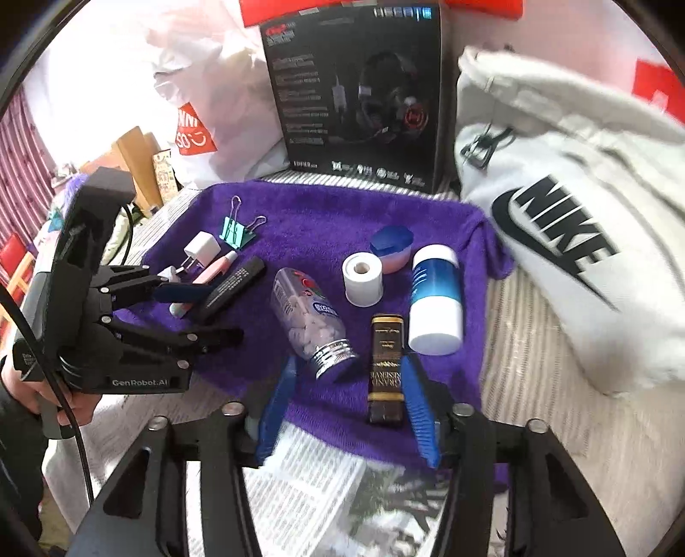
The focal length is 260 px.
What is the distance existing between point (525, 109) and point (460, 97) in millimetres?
68

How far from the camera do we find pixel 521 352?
0.169 metres

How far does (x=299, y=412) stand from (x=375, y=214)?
191 mm

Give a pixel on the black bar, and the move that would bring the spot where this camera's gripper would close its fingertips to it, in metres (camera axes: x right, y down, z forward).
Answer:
(233, 285), offset (-0.102, -0.042, 0.086)

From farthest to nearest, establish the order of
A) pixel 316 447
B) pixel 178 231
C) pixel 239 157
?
pixel 239 157 → pixel 178 231 → pixel 316 447

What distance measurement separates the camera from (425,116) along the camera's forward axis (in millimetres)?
217

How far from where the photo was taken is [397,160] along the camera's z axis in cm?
27.6

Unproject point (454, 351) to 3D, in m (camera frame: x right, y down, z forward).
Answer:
(0.070, 0.039, 0.160)

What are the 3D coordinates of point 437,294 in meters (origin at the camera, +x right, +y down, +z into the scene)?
(0.057, 0.002, 0.161)

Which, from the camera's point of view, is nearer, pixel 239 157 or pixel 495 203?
pixel 495 203

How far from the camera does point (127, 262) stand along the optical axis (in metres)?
0.293

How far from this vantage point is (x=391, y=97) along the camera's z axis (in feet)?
0.705

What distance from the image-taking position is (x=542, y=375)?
155mm

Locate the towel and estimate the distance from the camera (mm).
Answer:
(325,222), 266 mm

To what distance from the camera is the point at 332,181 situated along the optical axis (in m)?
0.330

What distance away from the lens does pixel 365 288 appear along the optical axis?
0.608 feet

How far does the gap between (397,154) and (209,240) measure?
22.6 centimetres

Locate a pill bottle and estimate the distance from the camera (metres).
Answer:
[310,317], 0.162 metres

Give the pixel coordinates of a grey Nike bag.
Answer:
(557, 240)

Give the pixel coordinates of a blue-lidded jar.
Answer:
[391, 248]

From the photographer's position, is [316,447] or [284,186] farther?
[284,186]

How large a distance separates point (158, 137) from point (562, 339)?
1.014 meters

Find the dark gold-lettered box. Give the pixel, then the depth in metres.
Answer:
(385, 368), 0.161 metres
